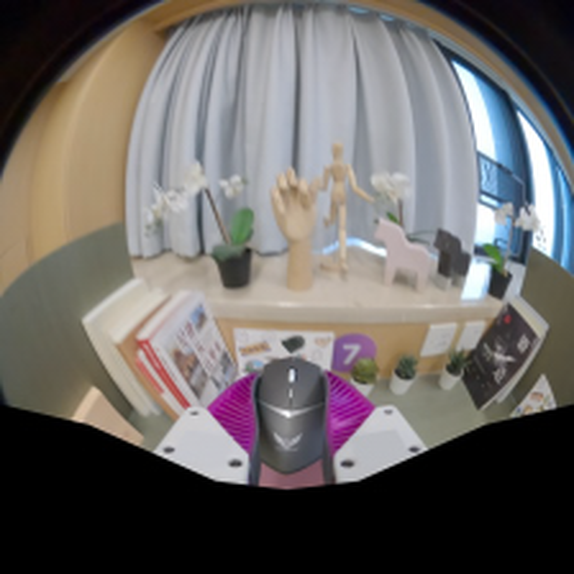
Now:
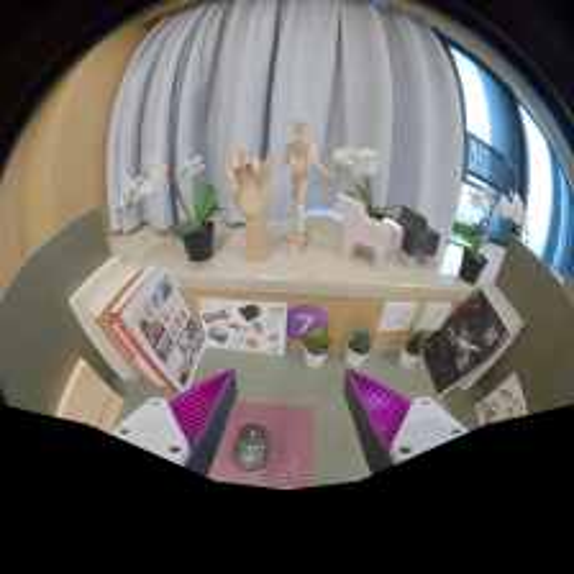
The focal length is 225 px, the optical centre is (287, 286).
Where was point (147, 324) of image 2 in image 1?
[181, 354]
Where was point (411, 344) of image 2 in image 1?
[453, 365]
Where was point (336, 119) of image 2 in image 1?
[361, 146]
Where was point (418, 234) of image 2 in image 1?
[453, 255]
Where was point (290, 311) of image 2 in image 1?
[337, 341]
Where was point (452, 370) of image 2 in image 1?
[490, 384]
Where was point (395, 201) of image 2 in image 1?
[423, 226]
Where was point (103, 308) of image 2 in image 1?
[126, 334]
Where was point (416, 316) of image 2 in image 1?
[456, 336]
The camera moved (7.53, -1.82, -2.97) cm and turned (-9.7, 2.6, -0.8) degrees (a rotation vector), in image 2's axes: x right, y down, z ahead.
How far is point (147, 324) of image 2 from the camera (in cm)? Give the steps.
In image 1: (181, 354)
Lens distortion: too large to triangulate
Depth ≈ 36.3 cm
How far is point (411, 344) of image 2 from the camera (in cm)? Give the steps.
In image 1: (453, 365)
Lens distortion: too large to triangulate
Depth ≈ 49.4 cm
